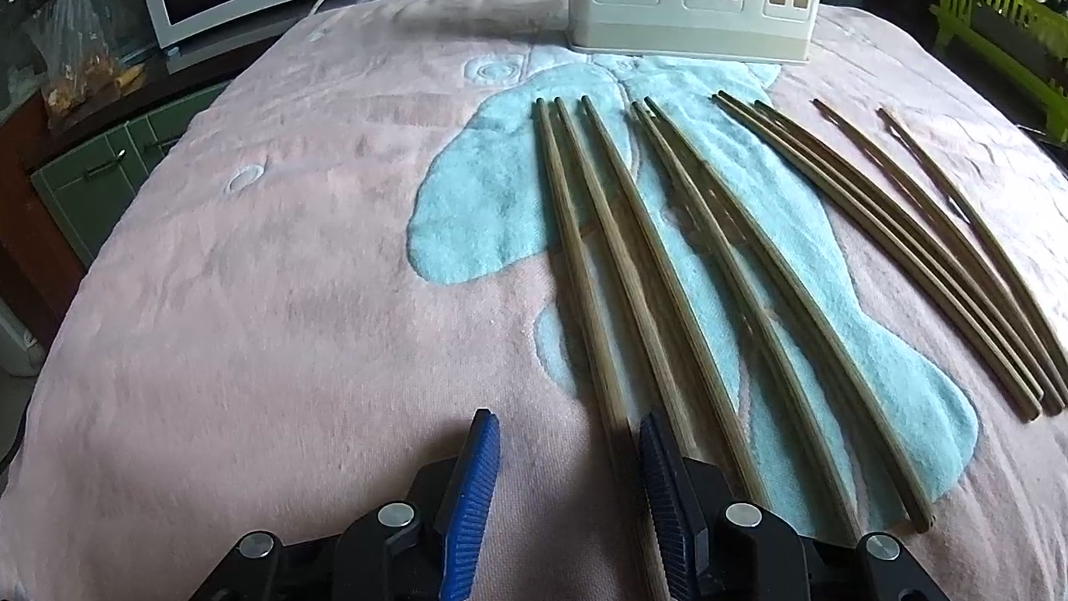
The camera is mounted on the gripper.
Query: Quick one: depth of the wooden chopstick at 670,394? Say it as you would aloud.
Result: one hundred thirty-three millimetres
